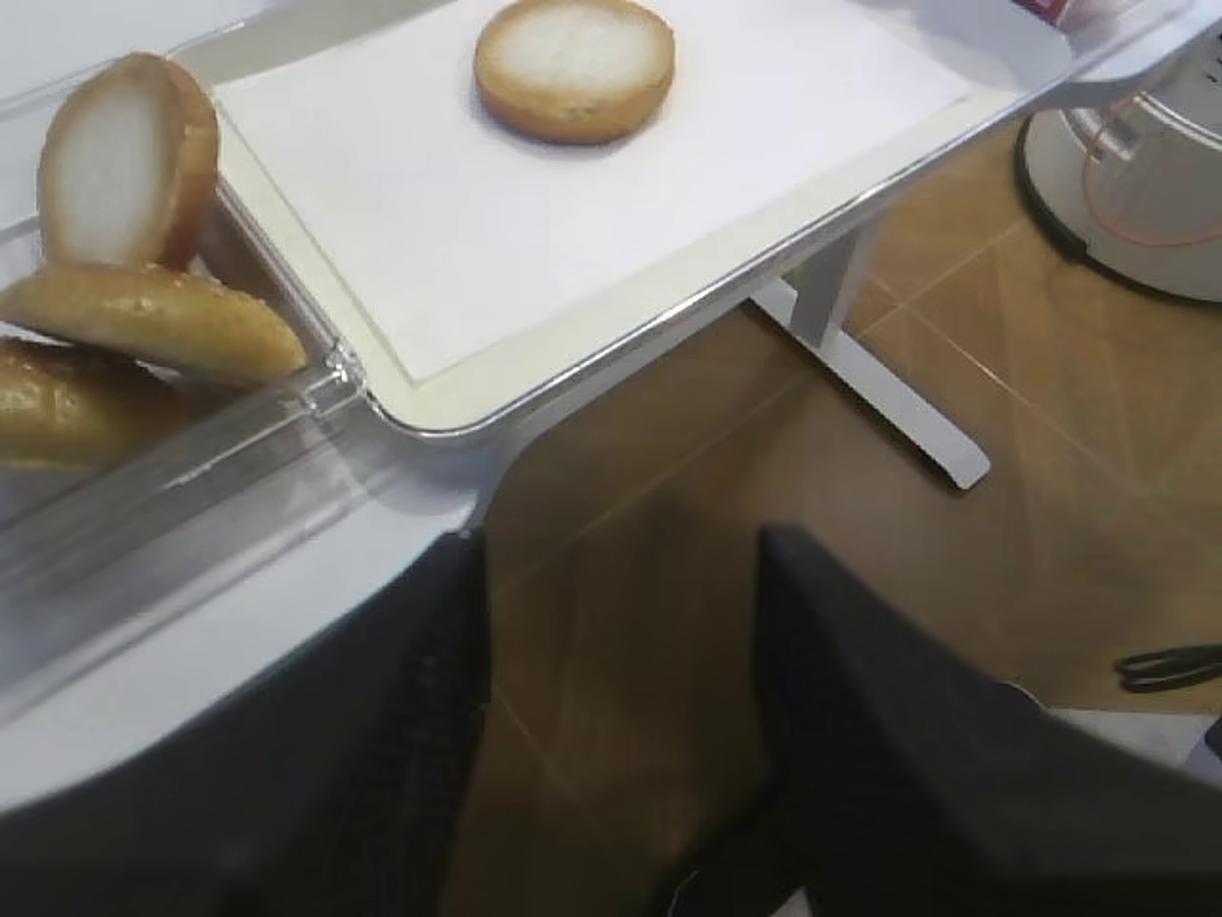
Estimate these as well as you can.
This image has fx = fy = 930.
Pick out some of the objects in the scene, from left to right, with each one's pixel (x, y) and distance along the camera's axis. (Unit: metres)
- bread bun: [60, 407]; 0.273 m
- bread bun: [126, 170]; 0.354 m
- bread bun: [155, 316]; 0.276 m
- white cutting board: [457, 235]; 0.406 m
- bread bun: [581, 71]; 0.437 m

